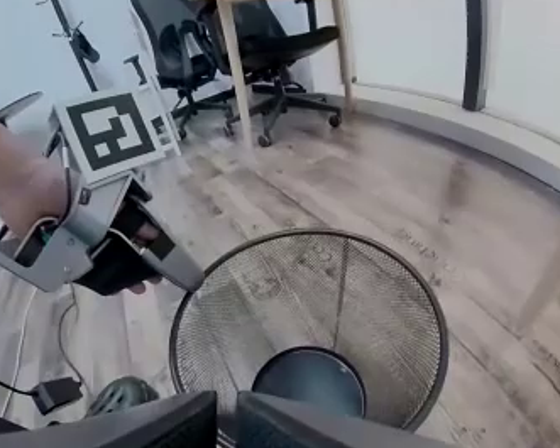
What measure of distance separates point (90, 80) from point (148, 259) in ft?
7.460

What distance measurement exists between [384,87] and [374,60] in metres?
0.184

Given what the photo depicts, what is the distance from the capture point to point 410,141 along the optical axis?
108.8 cm

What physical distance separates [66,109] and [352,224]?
66.3cm

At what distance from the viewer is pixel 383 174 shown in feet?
2.905

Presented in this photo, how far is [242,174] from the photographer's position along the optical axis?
3.457 ft

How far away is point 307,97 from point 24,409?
1.744 metres

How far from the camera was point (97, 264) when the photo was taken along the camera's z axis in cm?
18.5

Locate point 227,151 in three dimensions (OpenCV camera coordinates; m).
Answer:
(-0.261, -0.380, 1.306)

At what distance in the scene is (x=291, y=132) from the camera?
1356 mm

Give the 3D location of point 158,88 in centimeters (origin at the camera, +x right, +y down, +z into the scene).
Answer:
(-76.4, -93.1, 152.9)

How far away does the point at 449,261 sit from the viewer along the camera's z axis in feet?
1.822

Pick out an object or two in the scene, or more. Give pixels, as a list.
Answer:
- wastebasket [313,322]
- coat stand [63,17]

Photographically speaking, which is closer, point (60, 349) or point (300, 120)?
point (60, 349)

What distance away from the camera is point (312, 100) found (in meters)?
1.346

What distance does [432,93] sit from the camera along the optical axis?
53.00 inches

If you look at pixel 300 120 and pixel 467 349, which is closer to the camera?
pixel 467 349
